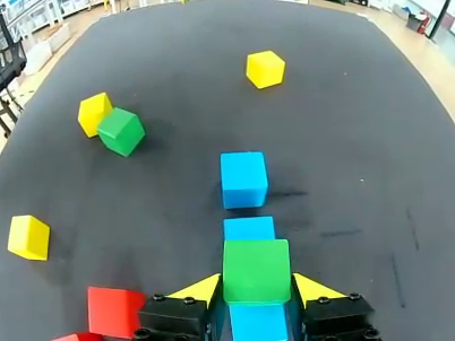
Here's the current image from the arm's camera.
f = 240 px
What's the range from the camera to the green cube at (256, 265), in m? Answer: 0.103 meters.
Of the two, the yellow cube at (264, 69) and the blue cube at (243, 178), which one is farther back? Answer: The yellow cube.
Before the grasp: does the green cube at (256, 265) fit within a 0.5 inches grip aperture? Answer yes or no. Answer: No.
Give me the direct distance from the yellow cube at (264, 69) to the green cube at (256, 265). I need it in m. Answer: 0.205 meters.
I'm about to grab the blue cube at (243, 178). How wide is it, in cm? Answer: 3.1 centimeters.
